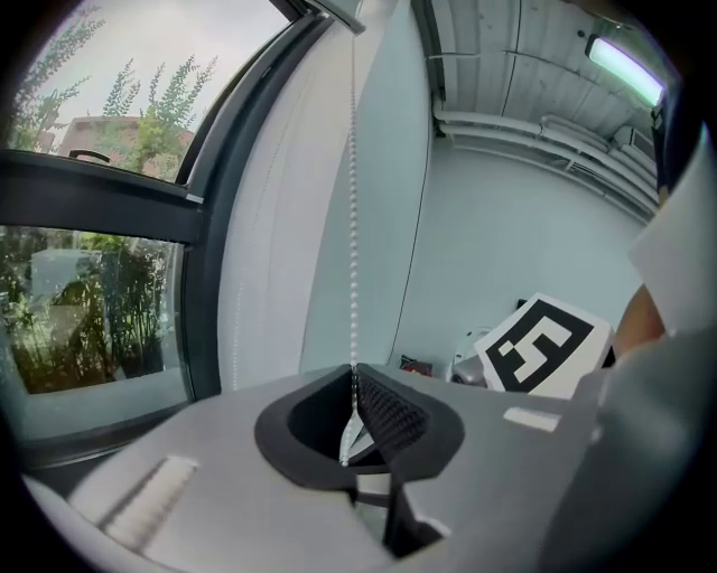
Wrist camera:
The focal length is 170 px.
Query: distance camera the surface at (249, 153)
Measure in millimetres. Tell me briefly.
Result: The surface at (249, 153) appears at a camera distance of 249 mm.
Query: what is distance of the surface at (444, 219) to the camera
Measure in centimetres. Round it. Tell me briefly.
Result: Seen from the camera, the surface at (444, 219) lies at a depth of 143 cm.
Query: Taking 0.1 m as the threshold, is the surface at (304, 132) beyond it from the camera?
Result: Yes
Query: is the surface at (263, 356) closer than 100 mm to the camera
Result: No
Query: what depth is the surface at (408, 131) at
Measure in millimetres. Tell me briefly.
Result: Seen from the camera, the surface at (408, 131) lies at a depth of 393 mm.
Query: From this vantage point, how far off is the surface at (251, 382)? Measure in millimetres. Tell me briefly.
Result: The surface at (251, 382) has a depth from the camera of 245 mm.
